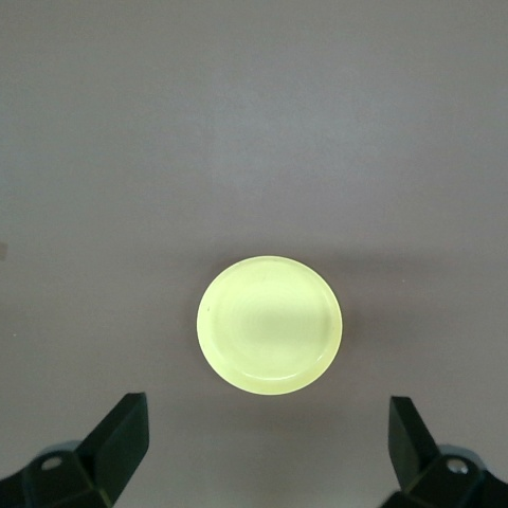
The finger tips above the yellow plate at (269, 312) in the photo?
no
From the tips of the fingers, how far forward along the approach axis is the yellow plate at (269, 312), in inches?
14.4 inches
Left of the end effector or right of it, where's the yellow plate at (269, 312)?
left
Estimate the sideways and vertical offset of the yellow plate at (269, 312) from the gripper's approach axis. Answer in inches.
left by 1.0 inches, then down by 2.3 inches
